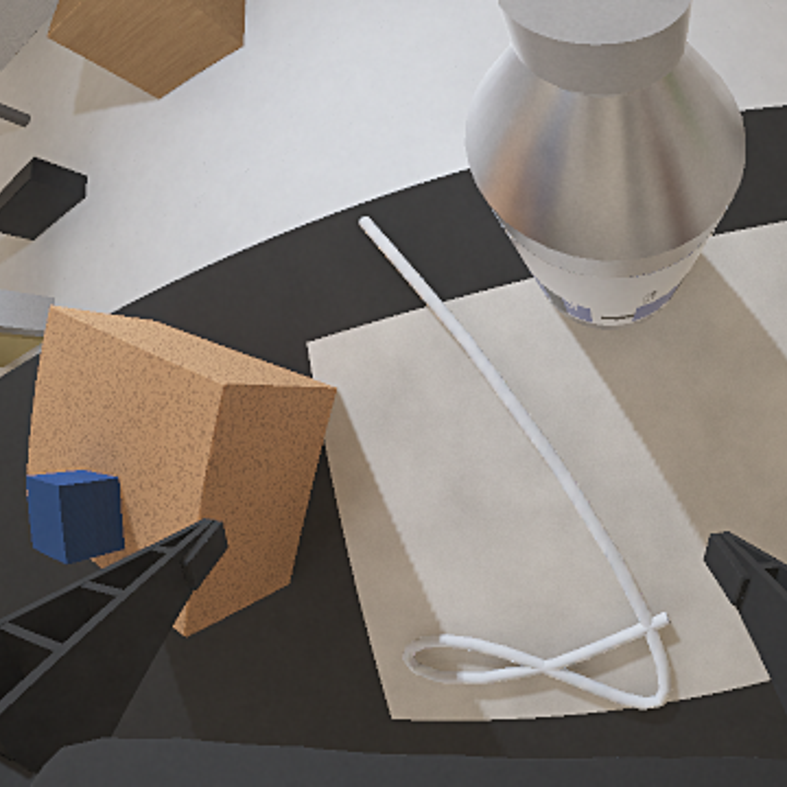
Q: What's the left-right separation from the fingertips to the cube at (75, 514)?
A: Something like 0.154 m to the left.
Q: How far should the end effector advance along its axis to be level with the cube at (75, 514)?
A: Around 0.046 m to go.
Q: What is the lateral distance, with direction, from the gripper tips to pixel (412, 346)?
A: 0.027 m to the left, approximately.
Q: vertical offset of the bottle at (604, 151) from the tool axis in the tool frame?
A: Moving 0.078 m up aligns it.
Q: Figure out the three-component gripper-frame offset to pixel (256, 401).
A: It's 0.081 m to the left, 0.005 m up and 0.086 m forward.
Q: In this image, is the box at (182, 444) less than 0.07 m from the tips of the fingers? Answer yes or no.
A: no
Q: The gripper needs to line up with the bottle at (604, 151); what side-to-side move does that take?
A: Estimate: 0.023 m to the right.
